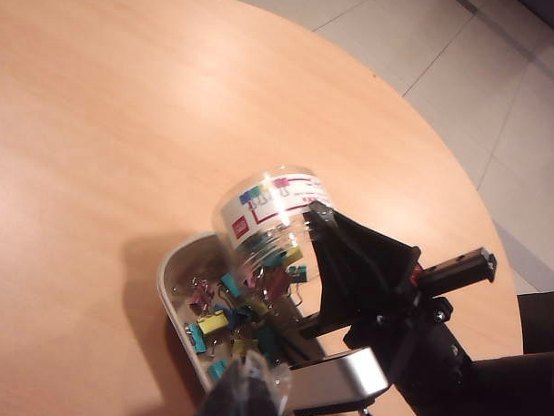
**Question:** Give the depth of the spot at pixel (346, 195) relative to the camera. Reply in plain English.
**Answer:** 57.6 centimeters.

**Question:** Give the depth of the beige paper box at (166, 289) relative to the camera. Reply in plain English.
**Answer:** 36.6 centimeters.

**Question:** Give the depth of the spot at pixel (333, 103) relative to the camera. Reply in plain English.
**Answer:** 67.8 centimeters.

